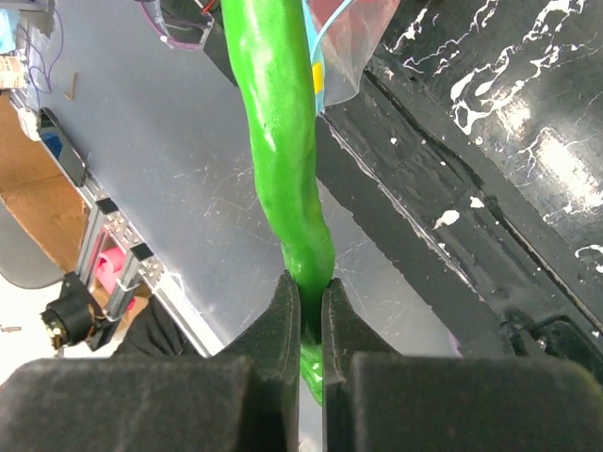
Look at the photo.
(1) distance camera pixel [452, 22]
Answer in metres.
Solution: 0.324 metres.
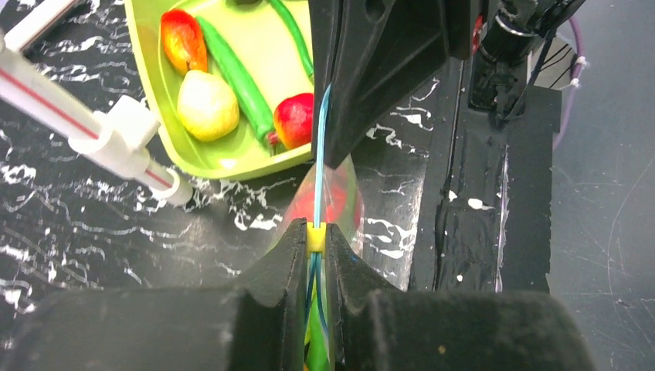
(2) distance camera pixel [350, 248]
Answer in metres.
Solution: 0.108 metres.
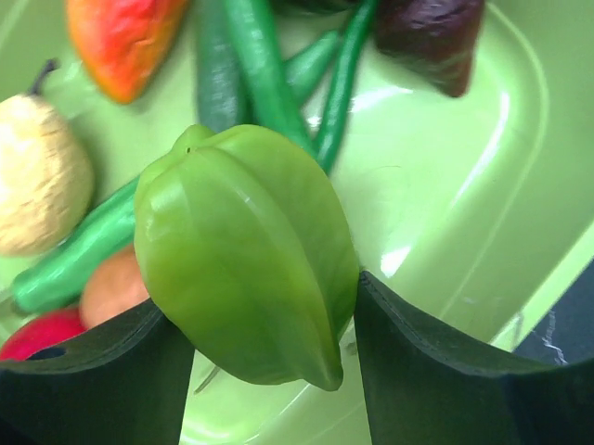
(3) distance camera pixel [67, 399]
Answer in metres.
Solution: 0.052 metres.
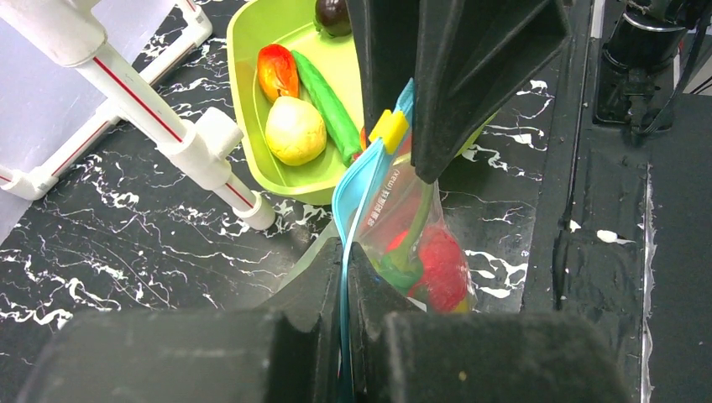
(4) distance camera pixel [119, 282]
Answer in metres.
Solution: 0.455 metres.
